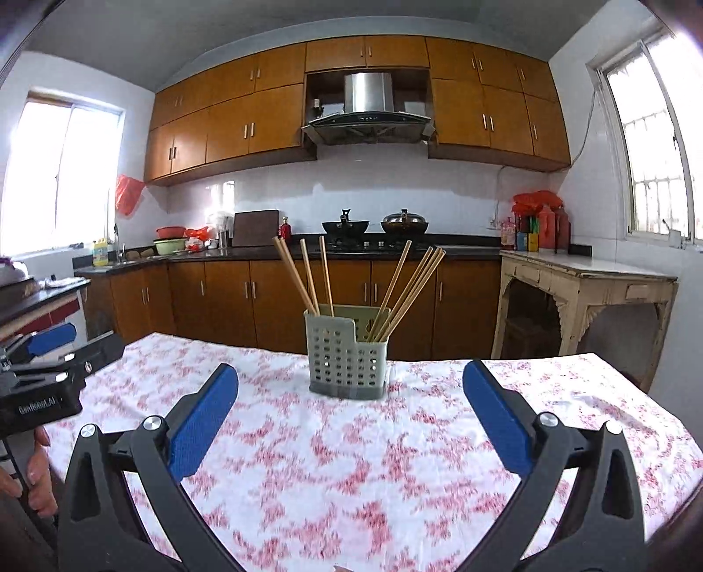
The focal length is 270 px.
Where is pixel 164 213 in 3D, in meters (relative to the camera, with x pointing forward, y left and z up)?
(2.207, 1.889, 0.732)

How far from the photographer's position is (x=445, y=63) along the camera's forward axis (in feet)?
4.457

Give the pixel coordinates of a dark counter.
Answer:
(395,248)

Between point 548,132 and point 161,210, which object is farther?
point 161,210

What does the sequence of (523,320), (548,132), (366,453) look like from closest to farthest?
(366,453) < (523,320) < (548,132)

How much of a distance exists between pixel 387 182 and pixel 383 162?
171 mm

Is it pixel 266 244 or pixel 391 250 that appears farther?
pixel 266 244

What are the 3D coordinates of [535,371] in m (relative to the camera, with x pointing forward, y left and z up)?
(0.451, -0.386, -0.178)

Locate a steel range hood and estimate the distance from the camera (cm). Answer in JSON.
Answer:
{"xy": [367, 108], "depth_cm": 155.4}

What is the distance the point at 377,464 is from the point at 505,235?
2013 millimetres

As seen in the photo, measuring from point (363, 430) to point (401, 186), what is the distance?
1900mm

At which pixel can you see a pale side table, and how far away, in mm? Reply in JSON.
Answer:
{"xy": [584, 274], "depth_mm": 625}

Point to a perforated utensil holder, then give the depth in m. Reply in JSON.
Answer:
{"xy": [346, 359], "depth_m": 0.405}

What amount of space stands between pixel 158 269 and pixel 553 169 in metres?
3.146

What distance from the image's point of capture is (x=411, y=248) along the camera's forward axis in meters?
1.607

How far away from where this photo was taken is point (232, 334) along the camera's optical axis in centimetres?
173.2

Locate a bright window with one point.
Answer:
(654,145)

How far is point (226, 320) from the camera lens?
171.2cm

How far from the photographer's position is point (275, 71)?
1.511 m

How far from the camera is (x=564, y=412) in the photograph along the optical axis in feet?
1.000

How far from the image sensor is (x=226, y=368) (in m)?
0.103

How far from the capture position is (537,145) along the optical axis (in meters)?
1.398
